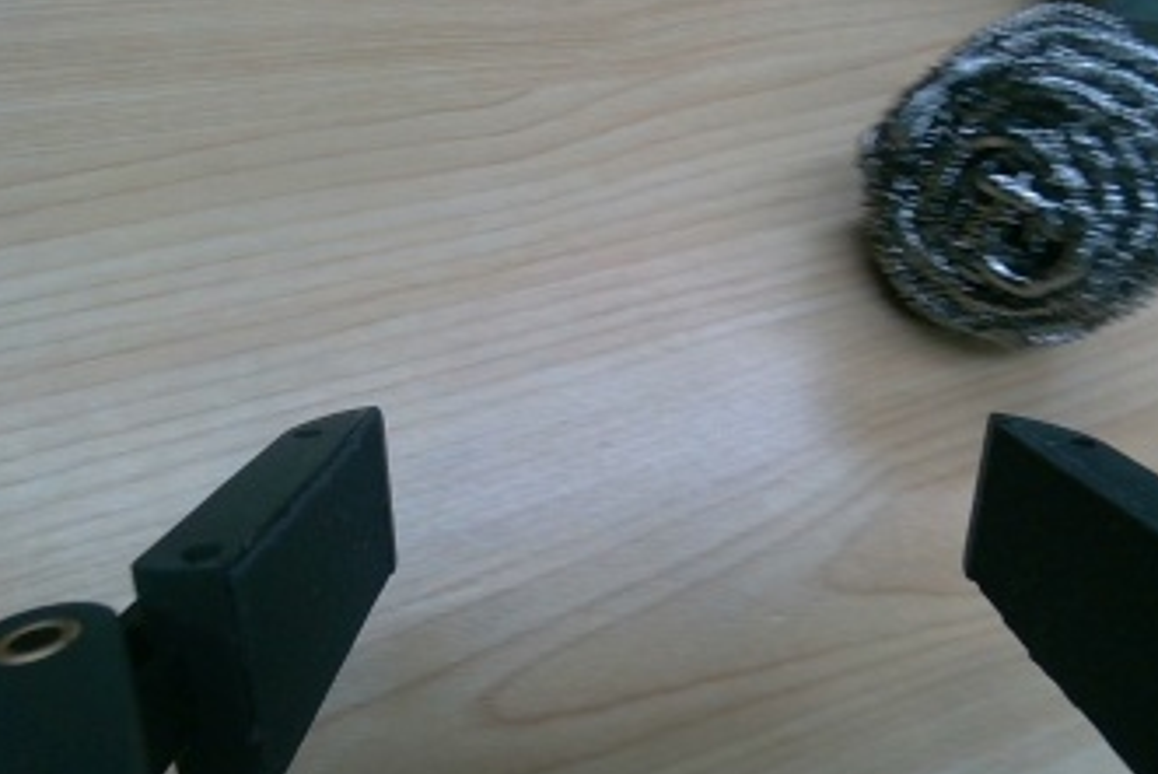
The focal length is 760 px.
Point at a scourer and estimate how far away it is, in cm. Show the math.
Location: (1033, 169)
Edges: (966, 40), (1098, 323)
Span in the image = √((1098 - 966)² + (323 - 40)²) = 312 px
Real span ≈ 5.7 cm
Depth = focal length × real span / span in the image = 760 × 5.7 / 312 = 13.9 cm
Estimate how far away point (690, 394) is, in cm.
14.7
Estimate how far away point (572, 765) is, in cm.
11.2
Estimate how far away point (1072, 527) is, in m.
0.077
